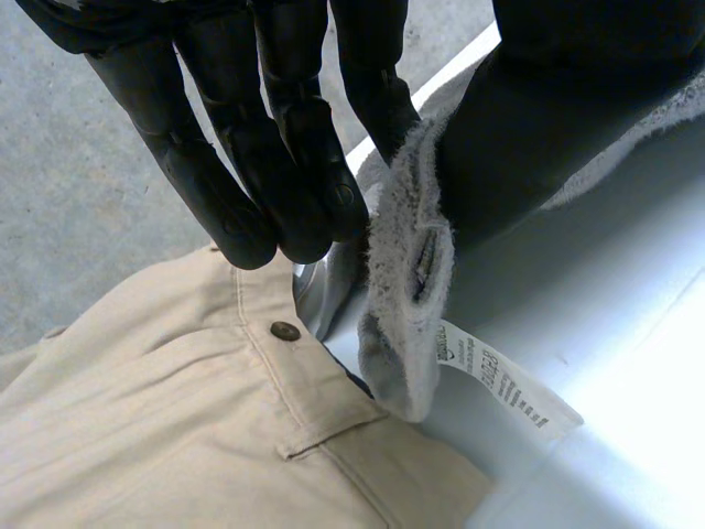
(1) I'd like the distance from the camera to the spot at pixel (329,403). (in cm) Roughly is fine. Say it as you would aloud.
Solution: twenty-one centimetres
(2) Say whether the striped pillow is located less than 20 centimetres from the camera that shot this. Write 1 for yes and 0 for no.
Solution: no striped pillow in view
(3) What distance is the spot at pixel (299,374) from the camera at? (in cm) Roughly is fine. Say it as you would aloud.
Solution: twenty-three centimetres
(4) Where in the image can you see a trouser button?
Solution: (285,332)
